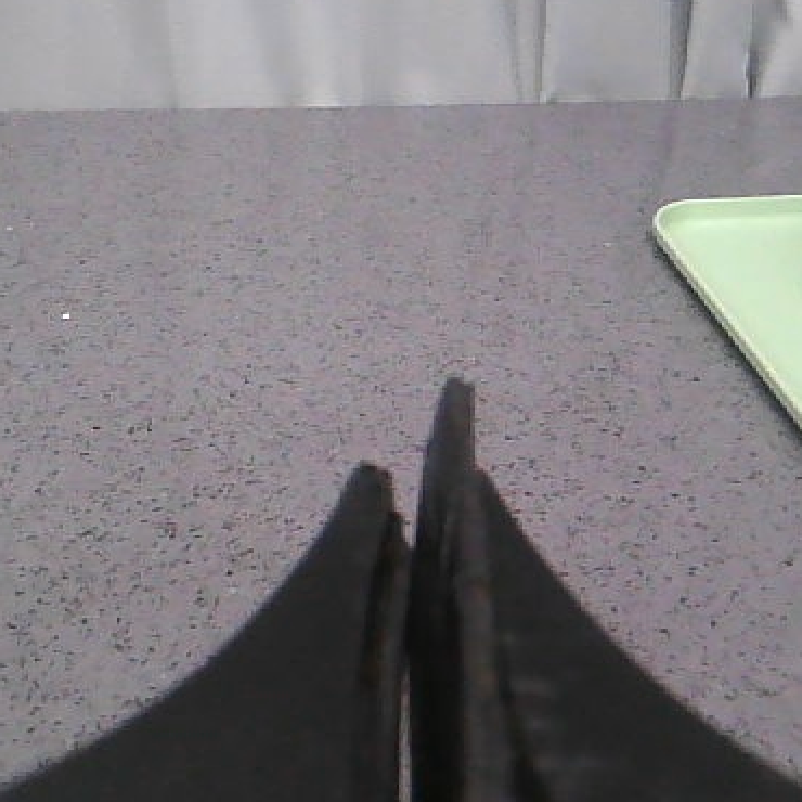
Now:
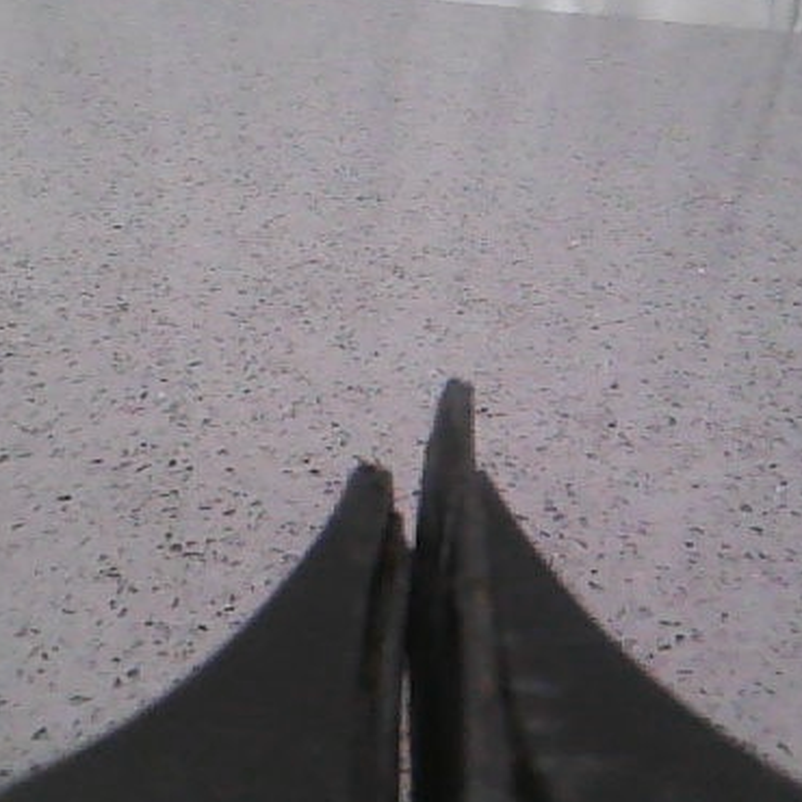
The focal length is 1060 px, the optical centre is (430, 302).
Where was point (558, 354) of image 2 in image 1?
hidden
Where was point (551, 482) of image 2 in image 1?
hidden
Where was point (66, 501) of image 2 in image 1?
out of view
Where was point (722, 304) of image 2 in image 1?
hidden
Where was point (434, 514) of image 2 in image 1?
on the gripper
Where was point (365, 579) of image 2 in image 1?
on the gripper
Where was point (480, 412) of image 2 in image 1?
hidden
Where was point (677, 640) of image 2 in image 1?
out of view
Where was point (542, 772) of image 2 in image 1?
on the gripper
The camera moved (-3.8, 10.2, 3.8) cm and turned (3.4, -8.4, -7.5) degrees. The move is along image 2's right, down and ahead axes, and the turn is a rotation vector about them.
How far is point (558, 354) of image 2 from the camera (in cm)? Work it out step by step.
Same point in image 1: hidden, so can't triangulate
Depth by eye ≈ 30.7 cm
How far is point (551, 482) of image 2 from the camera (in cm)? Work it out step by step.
Same point in image 1: hidden, so can't triangulate
Depth by eye ≈ 25.2 cm
